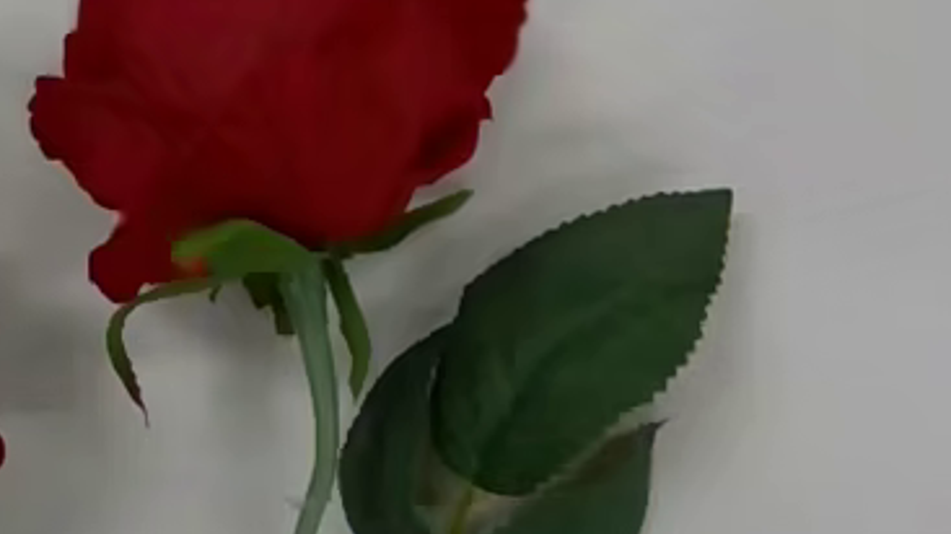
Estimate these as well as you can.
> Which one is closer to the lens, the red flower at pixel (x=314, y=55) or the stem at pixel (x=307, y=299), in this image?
The red flower.
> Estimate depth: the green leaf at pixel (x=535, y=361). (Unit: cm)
18.8 cm.
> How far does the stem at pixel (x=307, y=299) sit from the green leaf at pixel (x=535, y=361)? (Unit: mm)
43 mm.
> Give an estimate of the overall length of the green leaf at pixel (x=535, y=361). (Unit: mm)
71 mm.
